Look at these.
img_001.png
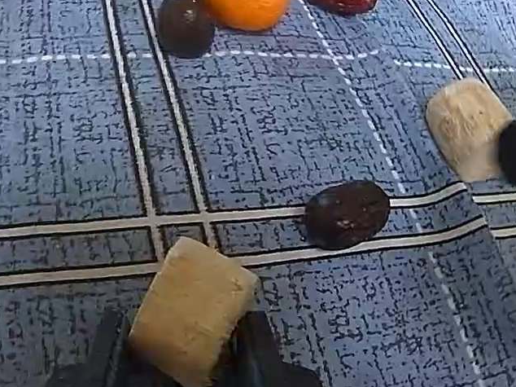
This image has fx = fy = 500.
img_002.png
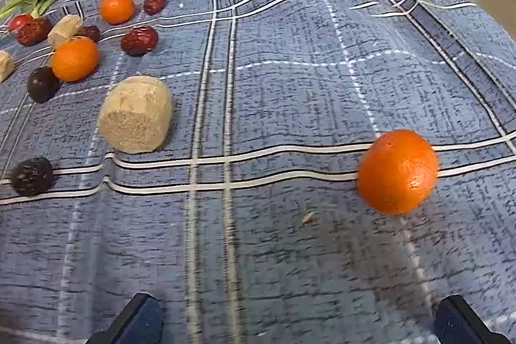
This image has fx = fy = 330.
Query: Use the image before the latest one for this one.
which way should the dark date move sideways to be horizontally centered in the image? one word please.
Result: left
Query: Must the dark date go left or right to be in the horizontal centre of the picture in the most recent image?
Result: right
